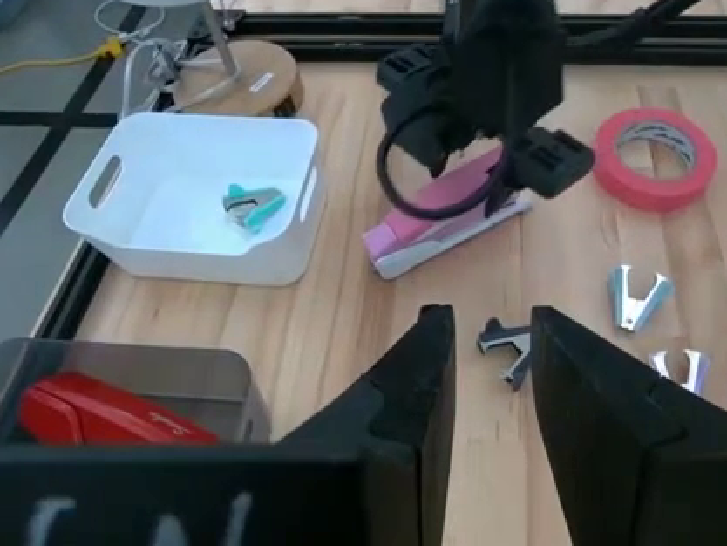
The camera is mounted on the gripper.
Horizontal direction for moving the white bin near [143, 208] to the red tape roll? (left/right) Right.
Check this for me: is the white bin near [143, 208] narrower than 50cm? Yep.
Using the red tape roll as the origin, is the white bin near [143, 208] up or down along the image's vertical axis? Down.
